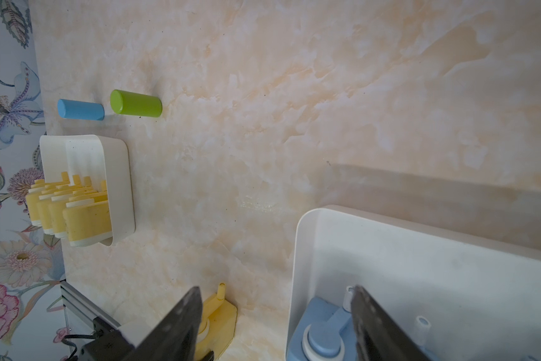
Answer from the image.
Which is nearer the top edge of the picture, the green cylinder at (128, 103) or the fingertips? The green cylinder at (128, 103) is nearer the top of the picture than the fingertips.
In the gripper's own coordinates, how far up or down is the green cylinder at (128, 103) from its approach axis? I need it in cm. The gripper's vertical error to the green cylinder at (128, 103), expressed in its own frame, is 4.9cm up.
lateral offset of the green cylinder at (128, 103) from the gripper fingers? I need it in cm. Measured sideways from the fingers, the position of the green cylinder at (128, 103) is 20.1cm to the left.
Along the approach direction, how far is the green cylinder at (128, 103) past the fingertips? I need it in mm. The remaining forward travel before the fingers are even with the green cylinder at (128, 103) is 234mm.
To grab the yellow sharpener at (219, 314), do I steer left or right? Relative to my fingers, the yellow sharpener at (219, 314) is on my left.
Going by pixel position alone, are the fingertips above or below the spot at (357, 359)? In the image, the fingertips are above the spot at (357, 359).
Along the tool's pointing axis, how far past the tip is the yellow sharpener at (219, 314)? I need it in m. The fingertips would draw even with the yellow sharpener at (219, 314) after a forward move of 0.113m.
